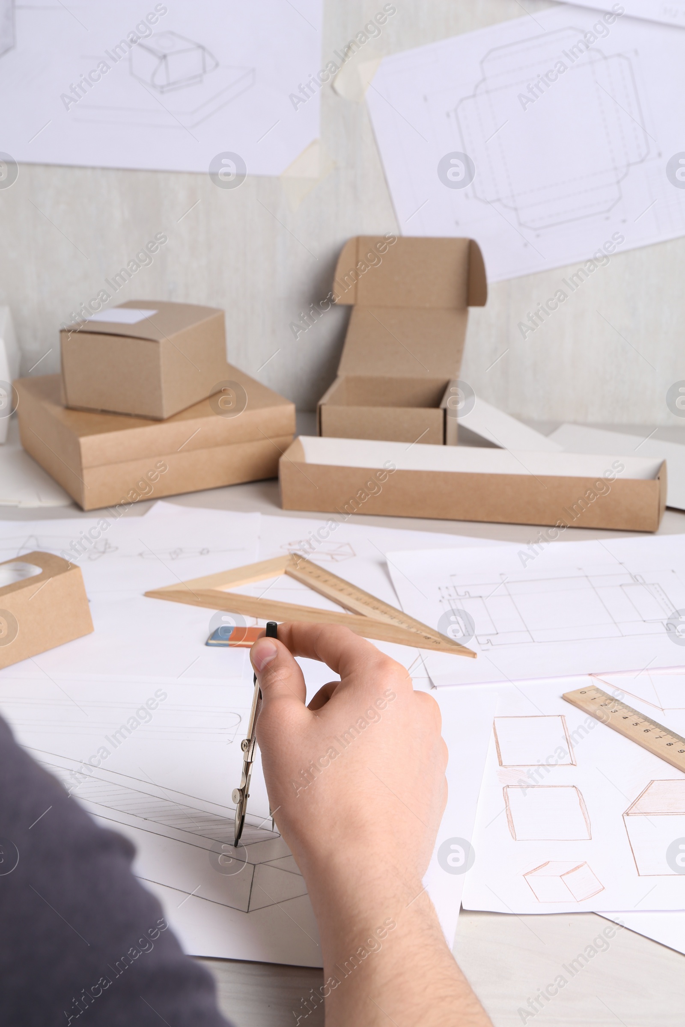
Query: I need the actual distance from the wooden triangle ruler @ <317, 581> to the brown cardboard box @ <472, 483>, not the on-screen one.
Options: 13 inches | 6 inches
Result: 6 inches
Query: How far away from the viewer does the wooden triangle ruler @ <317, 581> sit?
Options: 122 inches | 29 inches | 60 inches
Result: 29 inches
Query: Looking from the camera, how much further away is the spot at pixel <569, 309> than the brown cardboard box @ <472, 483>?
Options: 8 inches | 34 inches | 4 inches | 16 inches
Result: 8 inches
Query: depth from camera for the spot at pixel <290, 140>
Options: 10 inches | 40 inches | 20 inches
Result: 40 inches
